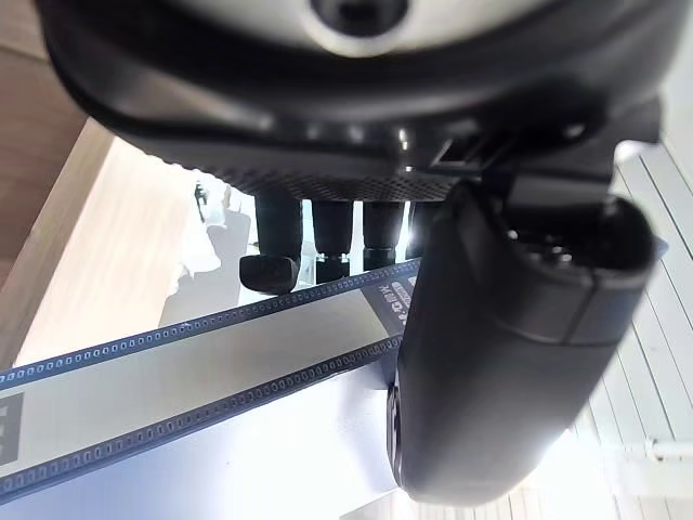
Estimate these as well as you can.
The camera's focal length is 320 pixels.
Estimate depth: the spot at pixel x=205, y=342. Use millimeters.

Approx. 96 millimeters

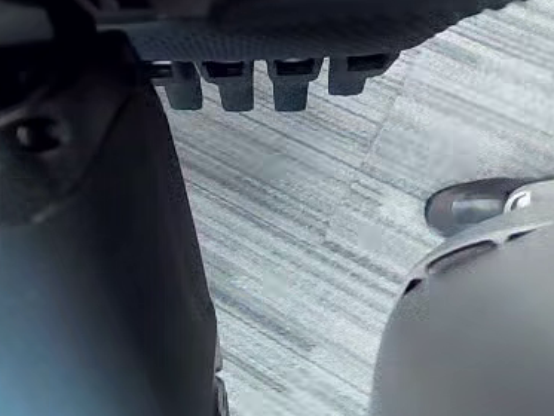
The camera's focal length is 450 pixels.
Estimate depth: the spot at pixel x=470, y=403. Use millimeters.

Approx. 147 millimeters

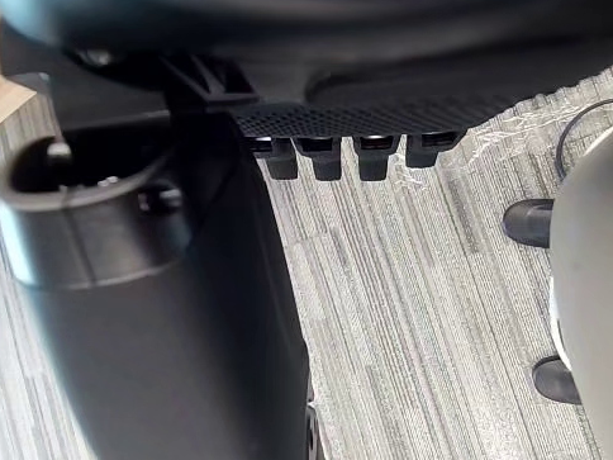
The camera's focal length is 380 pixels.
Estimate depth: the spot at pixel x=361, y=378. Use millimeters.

Approx. 680 millimeters

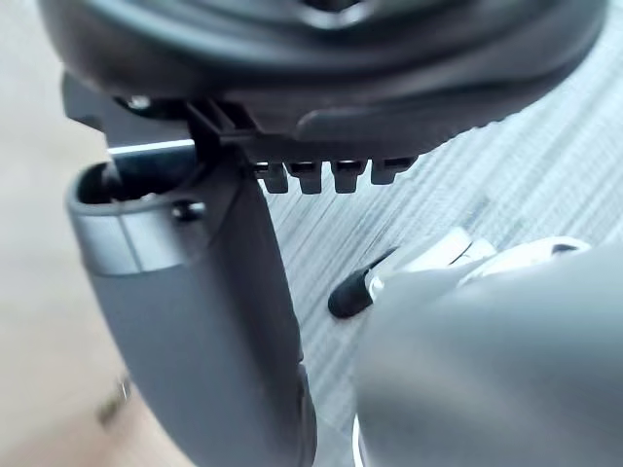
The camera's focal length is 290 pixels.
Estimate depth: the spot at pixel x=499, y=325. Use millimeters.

Approx. 73 millimeters

